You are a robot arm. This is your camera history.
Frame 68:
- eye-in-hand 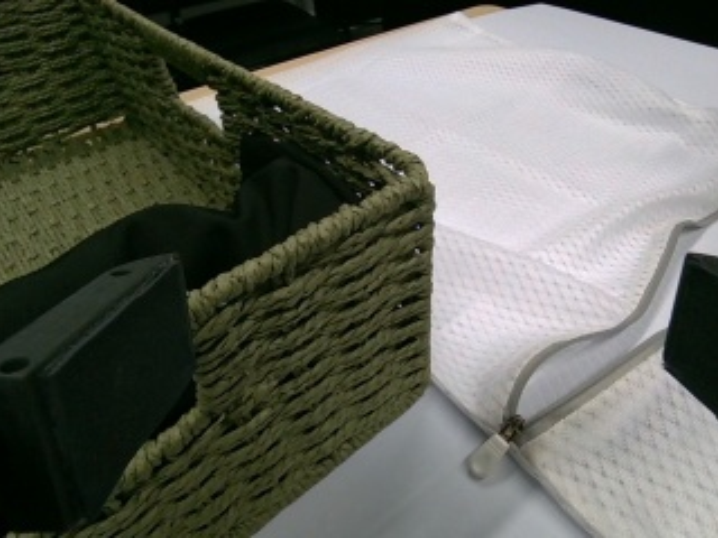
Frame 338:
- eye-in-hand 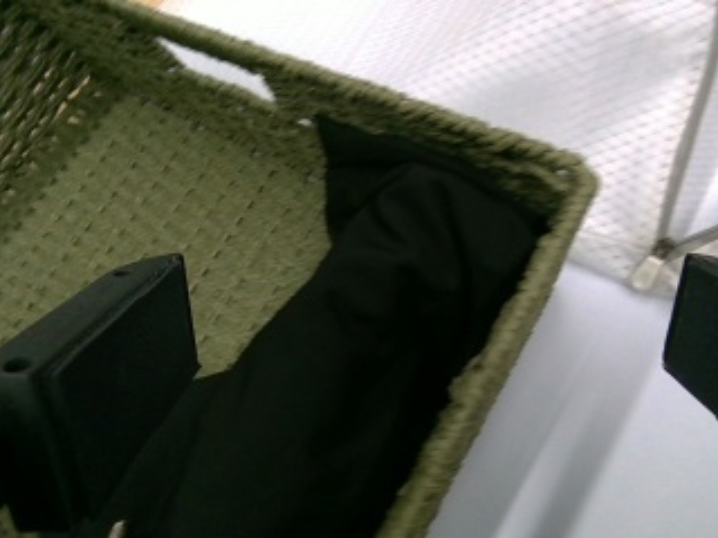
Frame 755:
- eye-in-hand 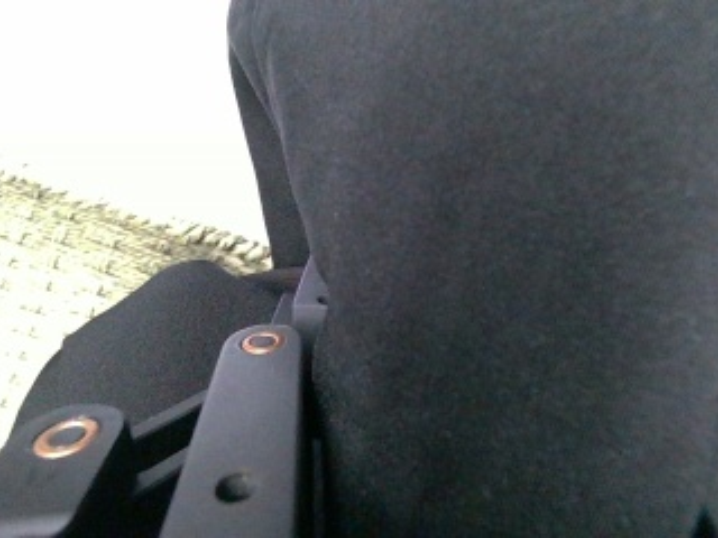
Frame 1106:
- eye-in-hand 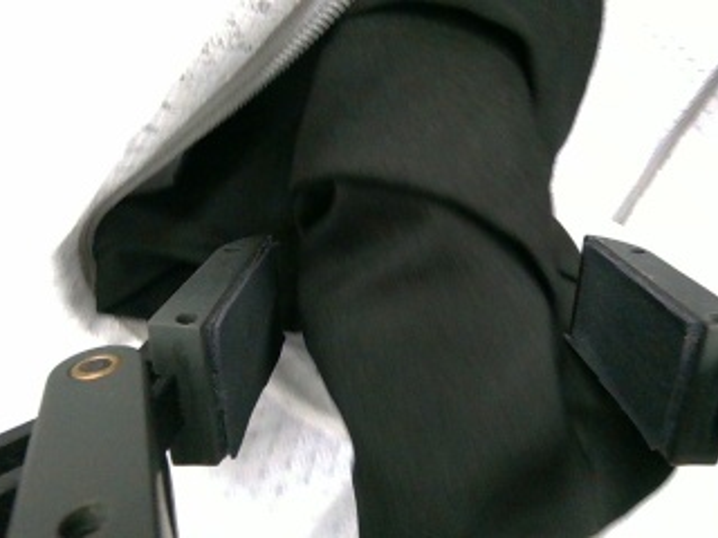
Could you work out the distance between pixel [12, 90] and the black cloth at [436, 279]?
Around 17.7 cm.
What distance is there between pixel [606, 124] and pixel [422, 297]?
About 15.1 cm apart.
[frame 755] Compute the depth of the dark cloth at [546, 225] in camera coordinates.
Approximately 5.4 cm.
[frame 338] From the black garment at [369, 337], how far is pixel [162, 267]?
I get 10.0 cm.
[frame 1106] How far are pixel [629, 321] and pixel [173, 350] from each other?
Best guess: 7.7 cm.
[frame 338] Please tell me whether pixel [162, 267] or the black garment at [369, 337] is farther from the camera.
I'd go with the black garment at [369, 337].
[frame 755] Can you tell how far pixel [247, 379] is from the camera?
Roughly 7.8 cm from the viewpoint.
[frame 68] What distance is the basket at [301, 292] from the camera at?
That's 13.7 cm.
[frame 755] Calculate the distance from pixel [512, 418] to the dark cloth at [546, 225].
I get 2.3 cm.
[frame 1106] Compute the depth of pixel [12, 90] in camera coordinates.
It's about 17.7 cm away.
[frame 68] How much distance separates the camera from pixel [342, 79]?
49.1 cm or so.
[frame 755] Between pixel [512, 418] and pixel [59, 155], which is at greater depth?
Pixel [59, 155] is farther.
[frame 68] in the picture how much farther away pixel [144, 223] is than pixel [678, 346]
My estimate is 8.0 cm.
